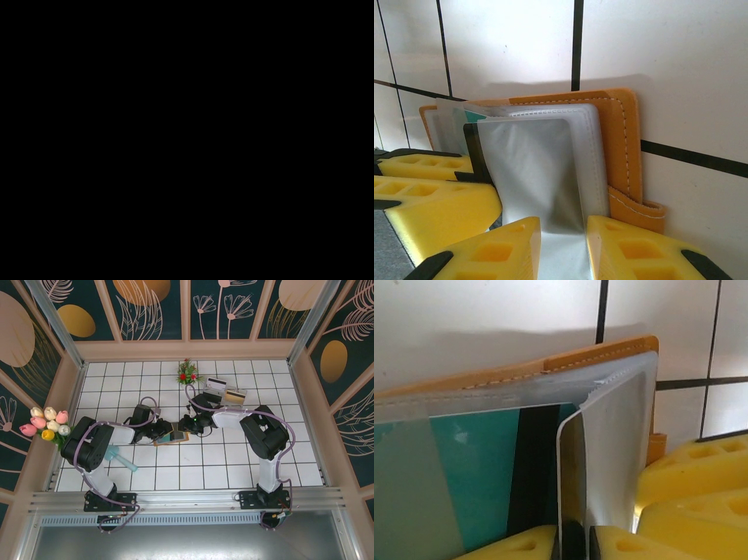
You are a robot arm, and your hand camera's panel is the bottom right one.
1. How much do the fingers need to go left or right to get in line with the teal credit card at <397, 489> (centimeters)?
3.2 to the left
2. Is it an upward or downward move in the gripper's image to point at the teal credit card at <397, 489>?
up
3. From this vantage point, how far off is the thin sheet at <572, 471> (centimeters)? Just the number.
8.4
